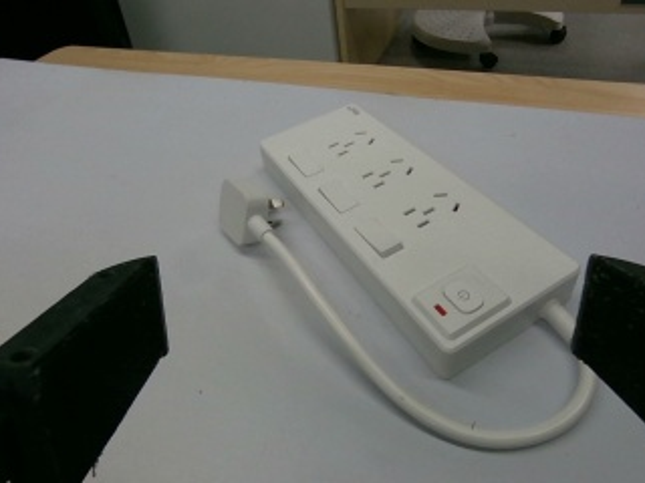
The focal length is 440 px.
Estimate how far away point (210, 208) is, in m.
0.32
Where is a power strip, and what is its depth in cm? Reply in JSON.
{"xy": [458, 268], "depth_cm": 22.2}
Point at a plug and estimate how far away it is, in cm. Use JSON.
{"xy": [246, 204], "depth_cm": 26.2}
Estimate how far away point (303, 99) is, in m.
0.41
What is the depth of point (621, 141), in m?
0.32
